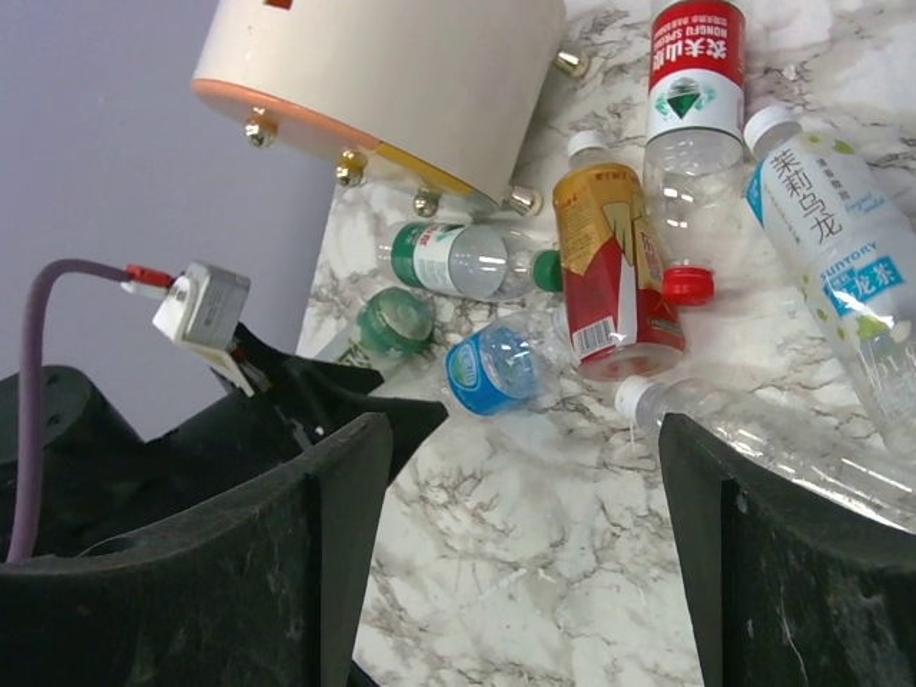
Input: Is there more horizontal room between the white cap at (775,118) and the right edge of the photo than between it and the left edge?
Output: no
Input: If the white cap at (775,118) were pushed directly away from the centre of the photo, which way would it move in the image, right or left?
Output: right
